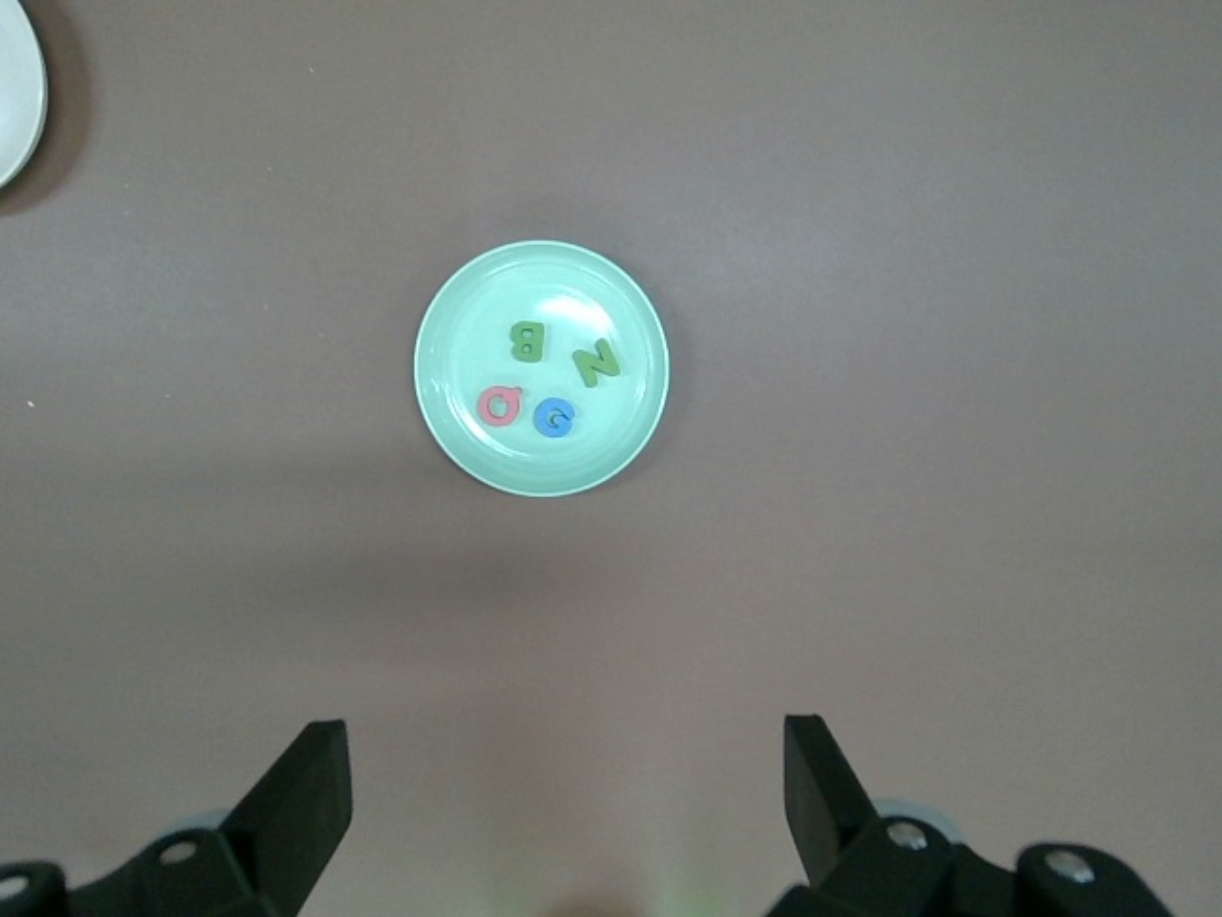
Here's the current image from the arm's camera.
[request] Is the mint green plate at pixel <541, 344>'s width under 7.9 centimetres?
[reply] No.
